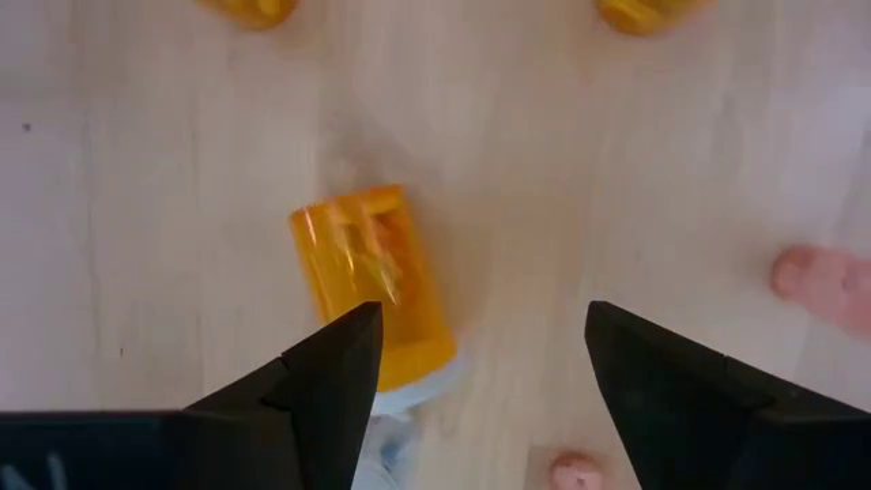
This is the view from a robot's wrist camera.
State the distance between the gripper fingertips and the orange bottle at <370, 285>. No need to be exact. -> 0.04 m
